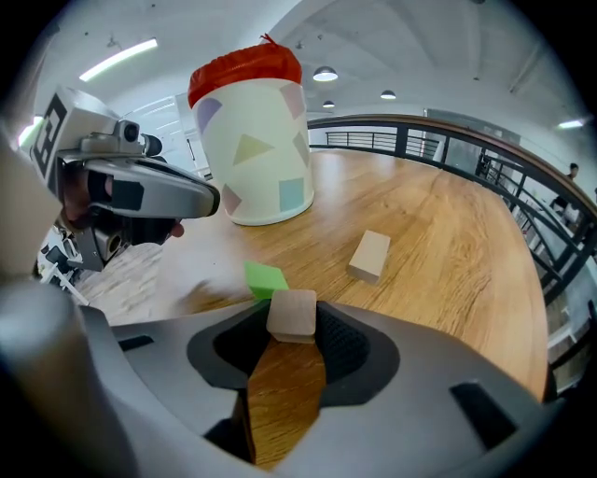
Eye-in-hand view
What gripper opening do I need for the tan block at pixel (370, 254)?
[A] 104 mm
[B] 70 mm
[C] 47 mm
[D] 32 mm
[D]
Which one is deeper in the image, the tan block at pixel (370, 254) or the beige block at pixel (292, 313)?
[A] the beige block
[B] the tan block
[B]
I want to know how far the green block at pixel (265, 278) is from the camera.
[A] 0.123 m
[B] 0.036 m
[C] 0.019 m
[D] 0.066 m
[A]
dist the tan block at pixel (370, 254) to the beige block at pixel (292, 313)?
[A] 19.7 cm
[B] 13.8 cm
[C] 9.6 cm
[C]
